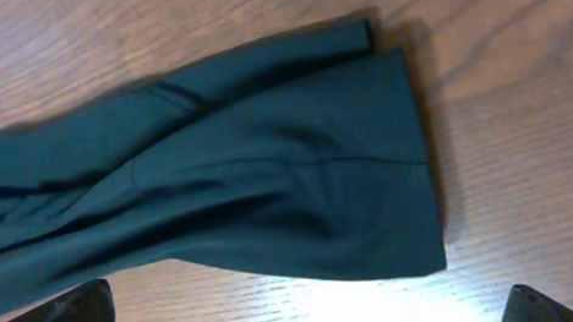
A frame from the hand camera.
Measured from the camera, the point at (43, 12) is 30cm away.
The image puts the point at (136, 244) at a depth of 29cm.
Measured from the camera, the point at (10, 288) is 35cm away.
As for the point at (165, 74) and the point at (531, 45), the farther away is the point at (165, 74).
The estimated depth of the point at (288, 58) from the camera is 23cm.
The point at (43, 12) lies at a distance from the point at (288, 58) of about 20cm.
